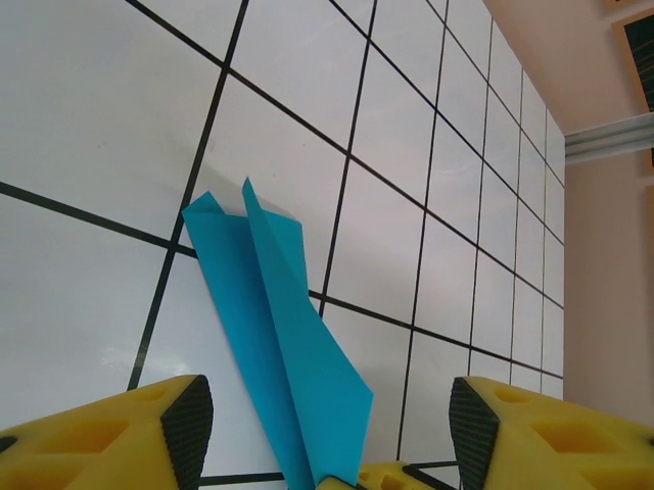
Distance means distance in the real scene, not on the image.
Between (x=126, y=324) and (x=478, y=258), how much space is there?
33.8 cm

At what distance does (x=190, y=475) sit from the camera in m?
0.083

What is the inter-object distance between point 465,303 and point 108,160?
320 millimetres

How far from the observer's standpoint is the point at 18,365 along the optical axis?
0.141 m

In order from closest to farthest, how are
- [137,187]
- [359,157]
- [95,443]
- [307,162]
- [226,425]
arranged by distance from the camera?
[95,443], [137,187], [226,425], [307,162], [359,157]

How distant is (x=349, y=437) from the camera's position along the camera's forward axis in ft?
0.589

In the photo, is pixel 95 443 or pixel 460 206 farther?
pixel 460 206

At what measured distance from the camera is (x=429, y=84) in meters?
0.365

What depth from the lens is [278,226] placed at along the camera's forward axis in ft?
0.748

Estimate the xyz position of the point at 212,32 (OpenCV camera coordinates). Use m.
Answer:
(-0.059, -0.112, 0.208)

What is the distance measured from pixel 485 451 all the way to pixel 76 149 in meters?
0.173

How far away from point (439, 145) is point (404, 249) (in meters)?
0.119

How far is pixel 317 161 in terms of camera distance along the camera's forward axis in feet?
0.837

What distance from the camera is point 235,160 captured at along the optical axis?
0.696ft

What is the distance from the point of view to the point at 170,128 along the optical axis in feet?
0.617

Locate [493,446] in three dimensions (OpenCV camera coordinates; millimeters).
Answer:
(30, 36, 72)

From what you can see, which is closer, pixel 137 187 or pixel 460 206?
pixel 137 187
